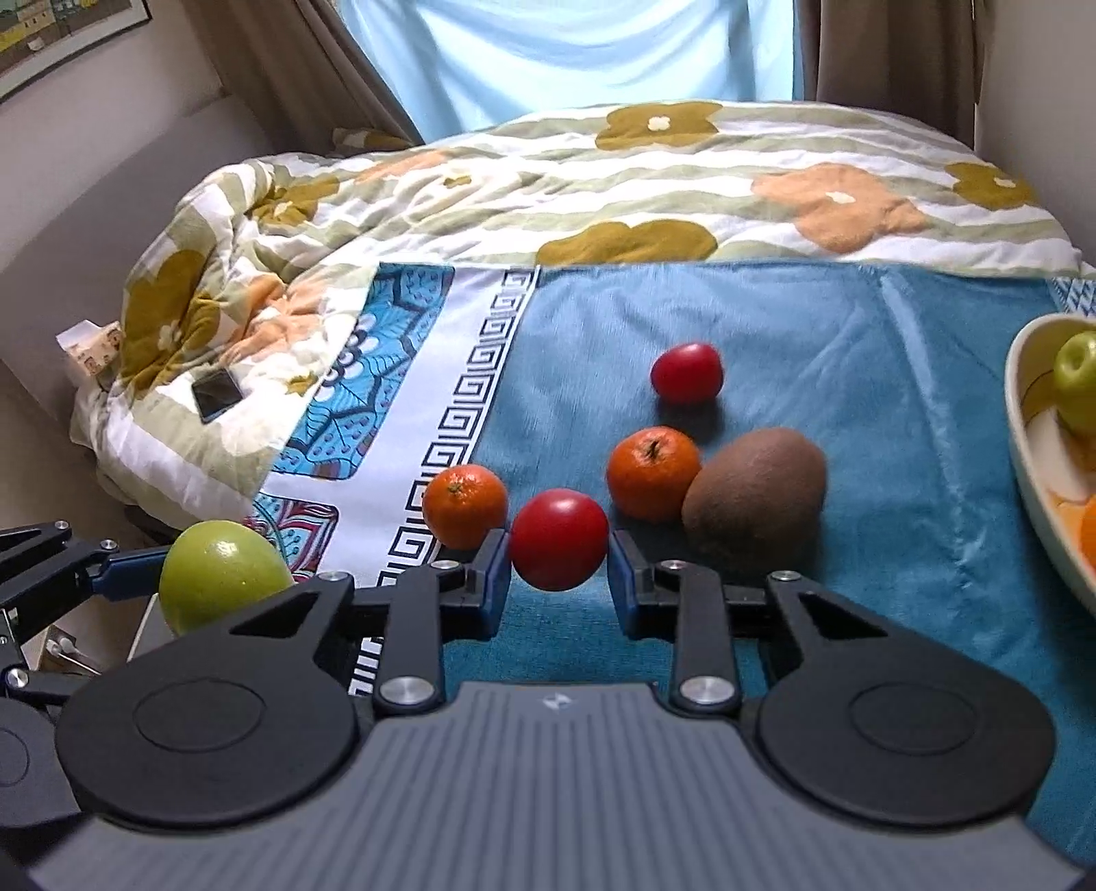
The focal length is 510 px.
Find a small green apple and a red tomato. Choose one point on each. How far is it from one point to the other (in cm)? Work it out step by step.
Small green apple: at (218, 567), depth ≈ 13.2 cm
Red tomato: at (561, 533), depth ≈ 13.3 cm
Difference across the image ≈ 11.0 cm
Depth difference = 13.3 - 13.2 = 0.1 cm
Total distance = sqrt(difference across the image^2 + depth difference^2) = sqrt(11.0^2 + 0.1^2) = 11.0 cm
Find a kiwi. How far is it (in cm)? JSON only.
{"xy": [751, 508], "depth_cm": 16.6}
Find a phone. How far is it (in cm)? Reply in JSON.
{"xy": [214, 391], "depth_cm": 69.1}
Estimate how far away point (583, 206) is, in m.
0.795
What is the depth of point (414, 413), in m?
0.279
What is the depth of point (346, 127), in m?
1.381
